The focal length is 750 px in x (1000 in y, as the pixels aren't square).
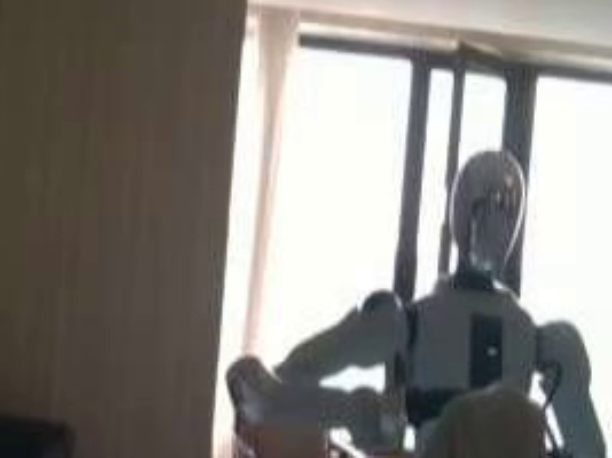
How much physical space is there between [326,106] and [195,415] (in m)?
1.967

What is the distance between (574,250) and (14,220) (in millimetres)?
3308

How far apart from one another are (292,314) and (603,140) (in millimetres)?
2056

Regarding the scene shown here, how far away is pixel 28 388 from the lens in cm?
314.9

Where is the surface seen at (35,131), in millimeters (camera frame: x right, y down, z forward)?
(-1227, -338, 3291)

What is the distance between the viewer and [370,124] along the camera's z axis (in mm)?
4752

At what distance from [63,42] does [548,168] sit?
2.996 m

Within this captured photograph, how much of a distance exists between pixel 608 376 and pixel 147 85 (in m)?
3.013

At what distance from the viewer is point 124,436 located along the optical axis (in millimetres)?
3181

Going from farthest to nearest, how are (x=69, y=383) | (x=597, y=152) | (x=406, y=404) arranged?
(x=597, y=152)
(x=69, y=383)
(x=406, y=404)

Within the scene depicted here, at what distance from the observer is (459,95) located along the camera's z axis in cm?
462.3

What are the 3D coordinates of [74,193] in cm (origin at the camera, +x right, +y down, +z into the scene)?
(-105.1, -12.6, 330.4)

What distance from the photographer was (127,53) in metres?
3.413

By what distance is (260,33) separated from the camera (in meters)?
4.511

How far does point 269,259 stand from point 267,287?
0.140 m

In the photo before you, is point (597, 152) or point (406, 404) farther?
point (597, 152)

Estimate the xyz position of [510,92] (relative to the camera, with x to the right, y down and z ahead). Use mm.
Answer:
(1208, -605, 4884)

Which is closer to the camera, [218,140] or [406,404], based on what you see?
[406,404]

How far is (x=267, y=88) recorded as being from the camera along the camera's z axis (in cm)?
448.6

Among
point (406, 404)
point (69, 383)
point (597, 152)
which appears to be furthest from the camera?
point (597, 152)

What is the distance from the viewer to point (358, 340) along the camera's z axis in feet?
5.871

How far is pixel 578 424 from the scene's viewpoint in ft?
5.938

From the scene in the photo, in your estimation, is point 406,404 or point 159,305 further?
point 159,305
